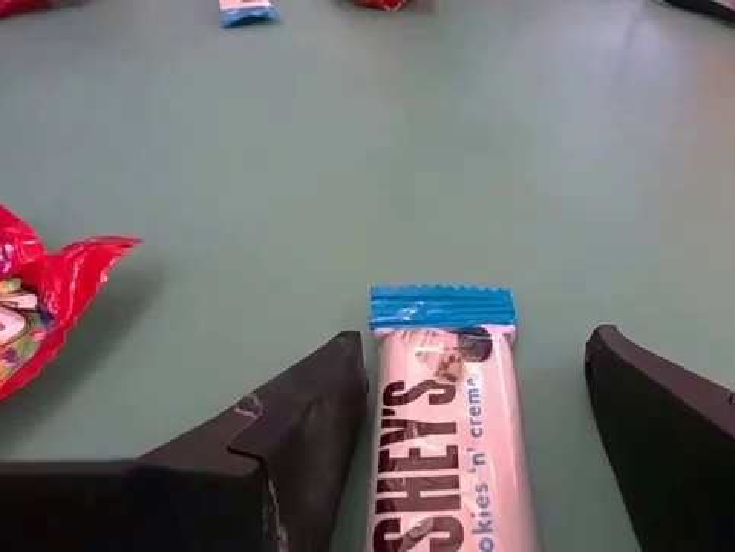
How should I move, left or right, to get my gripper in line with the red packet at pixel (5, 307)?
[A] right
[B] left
[B] left

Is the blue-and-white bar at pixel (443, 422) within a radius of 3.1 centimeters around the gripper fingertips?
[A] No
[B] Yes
[B] Yes

